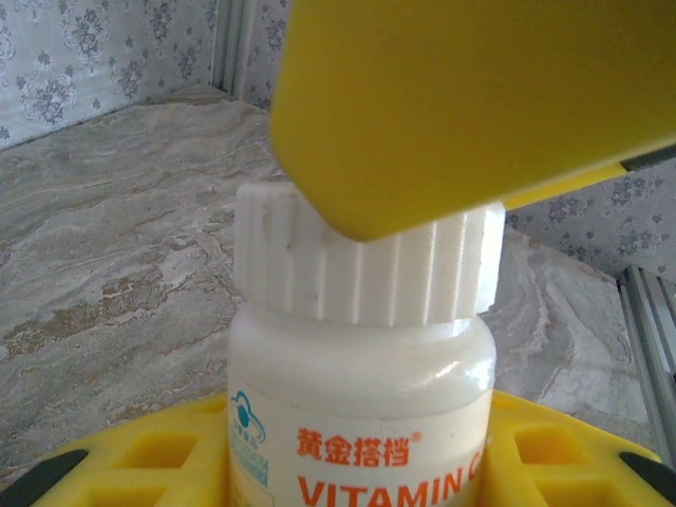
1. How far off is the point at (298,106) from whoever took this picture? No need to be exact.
3 cm
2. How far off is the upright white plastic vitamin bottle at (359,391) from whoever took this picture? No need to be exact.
5 cm
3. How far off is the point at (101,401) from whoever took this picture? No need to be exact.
27 cm
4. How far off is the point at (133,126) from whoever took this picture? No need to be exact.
52 cm
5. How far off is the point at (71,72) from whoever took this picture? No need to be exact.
46 cm
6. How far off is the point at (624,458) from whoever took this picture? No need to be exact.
7 cm
